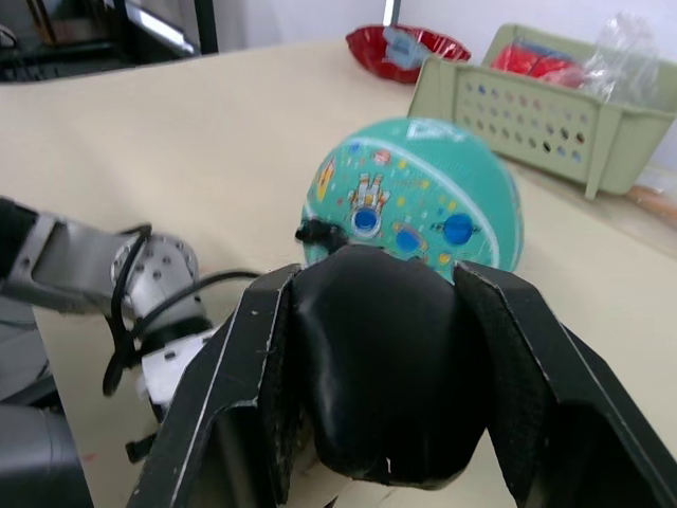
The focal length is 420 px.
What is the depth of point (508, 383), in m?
0.067
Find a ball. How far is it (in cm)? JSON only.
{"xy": [415, 187], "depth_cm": 26.8}
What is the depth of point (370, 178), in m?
0.279
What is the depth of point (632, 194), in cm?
51.0
